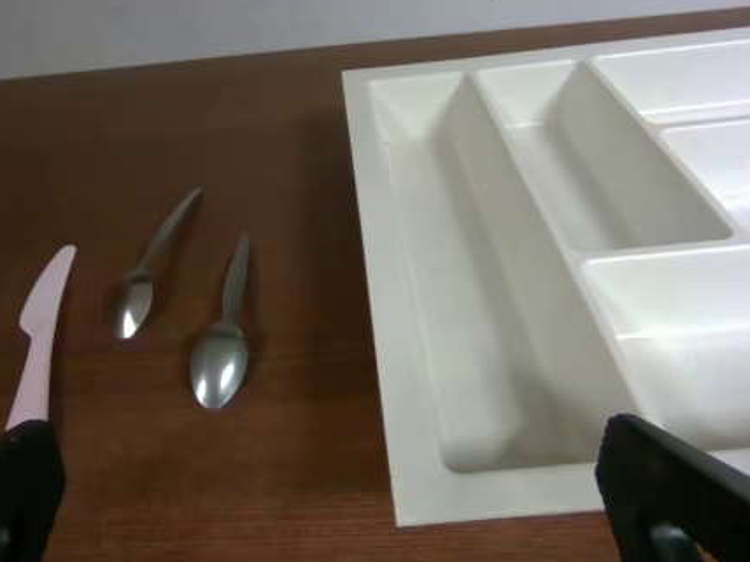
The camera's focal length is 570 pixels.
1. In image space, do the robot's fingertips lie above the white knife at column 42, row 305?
Nope
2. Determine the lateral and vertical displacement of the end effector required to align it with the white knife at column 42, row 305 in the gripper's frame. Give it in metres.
0.17 metres to the left / 0.10 metres down
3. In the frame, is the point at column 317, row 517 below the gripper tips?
Yep
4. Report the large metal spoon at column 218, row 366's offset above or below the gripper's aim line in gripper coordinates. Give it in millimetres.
100 millimetres down
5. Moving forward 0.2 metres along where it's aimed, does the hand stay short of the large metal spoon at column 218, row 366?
Nope
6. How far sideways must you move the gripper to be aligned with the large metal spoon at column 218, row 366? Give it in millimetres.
56 millimetres to the left
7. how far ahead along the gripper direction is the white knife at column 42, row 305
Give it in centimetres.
21 centimetres
